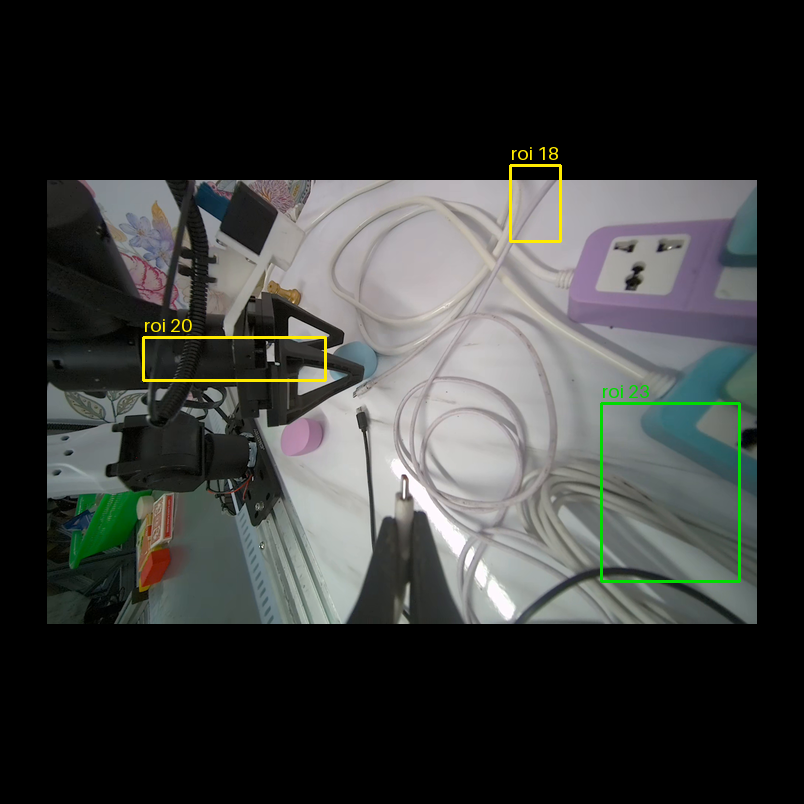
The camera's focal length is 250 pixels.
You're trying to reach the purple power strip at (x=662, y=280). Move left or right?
Right.
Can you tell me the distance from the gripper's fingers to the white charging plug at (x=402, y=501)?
0.7 in.
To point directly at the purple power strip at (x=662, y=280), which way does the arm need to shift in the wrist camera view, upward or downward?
Up.
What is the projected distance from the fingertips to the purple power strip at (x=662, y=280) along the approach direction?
3.4 in.
